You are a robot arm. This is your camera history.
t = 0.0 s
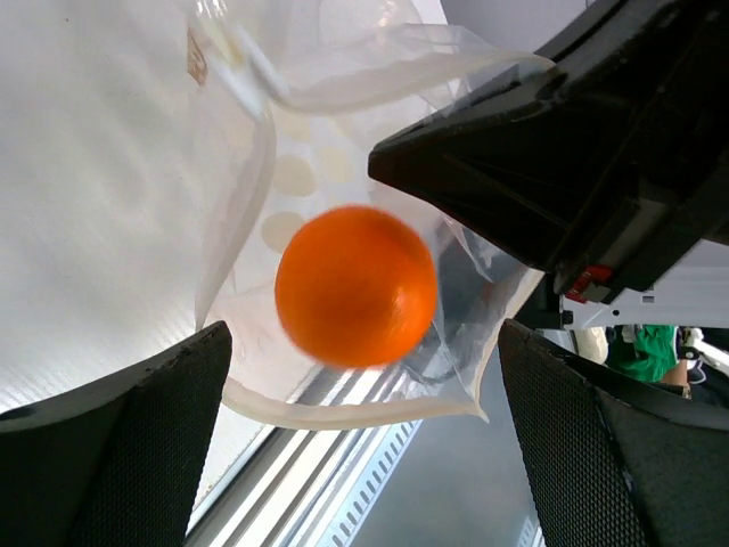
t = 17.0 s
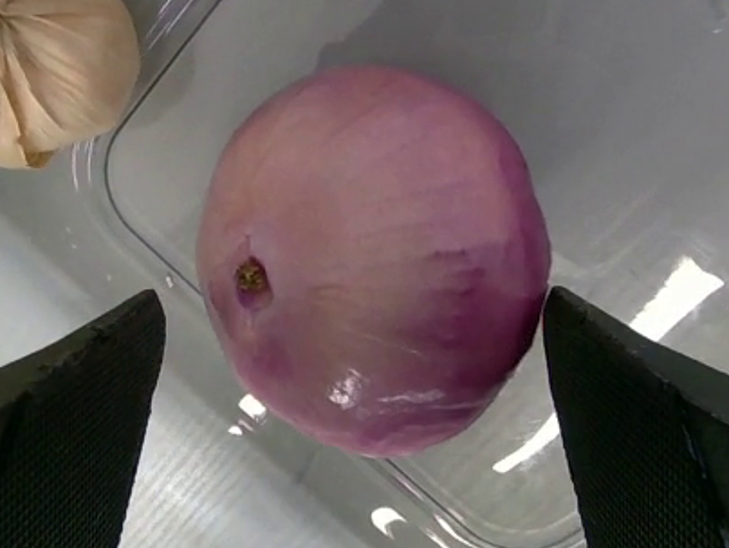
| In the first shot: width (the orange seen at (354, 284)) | 0.065 metres. |
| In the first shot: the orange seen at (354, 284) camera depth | 0.163 metres. |
